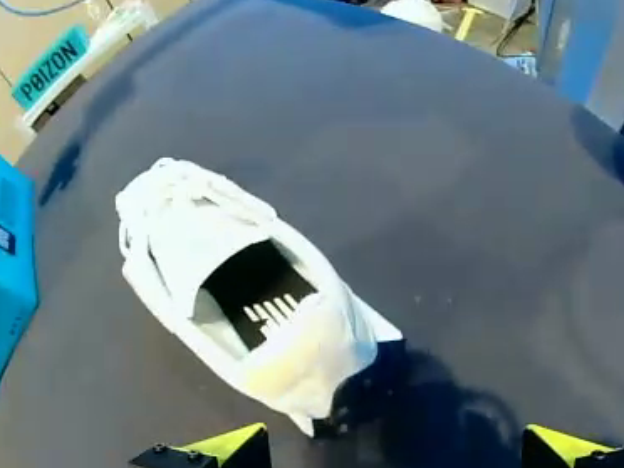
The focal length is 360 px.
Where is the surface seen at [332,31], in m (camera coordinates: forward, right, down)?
(0.469, 0.012, -0.304)

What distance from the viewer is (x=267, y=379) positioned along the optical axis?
14.4 cm

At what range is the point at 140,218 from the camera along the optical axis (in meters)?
0.223

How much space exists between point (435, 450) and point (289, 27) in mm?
590

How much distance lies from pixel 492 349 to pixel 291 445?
0.511 feet

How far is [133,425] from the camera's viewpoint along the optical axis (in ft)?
0.846

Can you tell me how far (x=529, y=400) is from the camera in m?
0.181

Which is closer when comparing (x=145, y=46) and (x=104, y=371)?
(x=104, y=371)

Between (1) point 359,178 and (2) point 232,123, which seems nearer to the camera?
(1) point 359,178

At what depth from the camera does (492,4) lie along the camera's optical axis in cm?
172.3

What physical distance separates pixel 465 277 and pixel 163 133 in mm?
422

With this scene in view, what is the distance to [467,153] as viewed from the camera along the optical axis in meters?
0.293

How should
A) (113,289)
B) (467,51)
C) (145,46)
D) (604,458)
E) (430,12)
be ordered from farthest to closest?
(430,12) → (145,46) → (467,51) → (113,289) → (604,458)

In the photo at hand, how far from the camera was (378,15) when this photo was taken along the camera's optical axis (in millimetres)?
468

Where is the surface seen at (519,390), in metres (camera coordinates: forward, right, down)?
(0.187, 0.134, 0.101)

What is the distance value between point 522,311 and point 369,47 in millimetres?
374

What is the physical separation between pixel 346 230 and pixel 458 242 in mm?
89

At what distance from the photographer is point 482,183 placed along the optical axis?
0.895ft

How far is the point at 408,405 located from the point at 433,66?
36.3 centimetres

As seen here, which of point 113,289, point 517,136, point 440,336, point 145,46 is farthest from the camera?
point 145,46

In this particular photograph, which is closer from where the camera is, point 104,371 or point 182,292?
point 182,292

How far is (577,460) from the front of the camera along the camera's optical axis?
0.054 m

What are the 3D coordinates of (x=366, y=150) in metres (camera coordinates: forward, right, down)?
(0.324, 0.048, -0.079)
